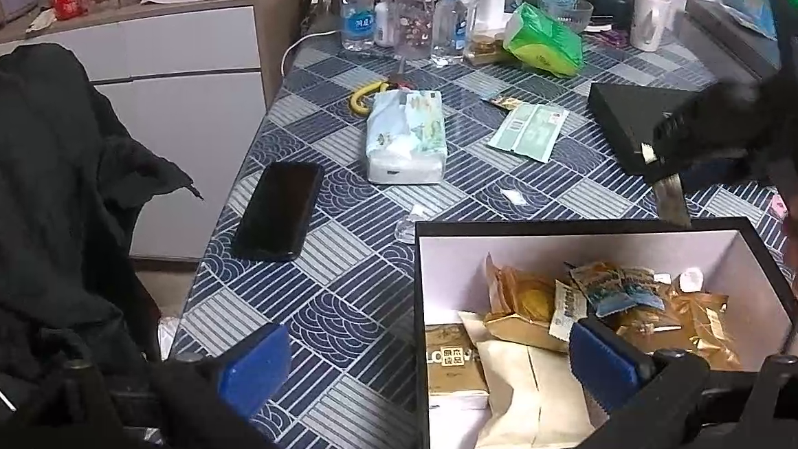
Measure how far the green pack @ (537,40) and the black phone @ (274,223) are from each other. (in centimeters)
~53.8 cm
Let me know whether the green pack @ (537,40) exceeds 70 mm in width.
yes
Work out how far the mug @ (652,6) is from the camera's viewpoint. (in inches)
Estimated at 36.9 in.
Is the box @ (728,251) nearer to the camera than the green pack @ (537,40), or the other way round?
Going with the box.
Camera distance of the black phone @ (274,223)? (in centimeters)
It's 55.1 cm away.
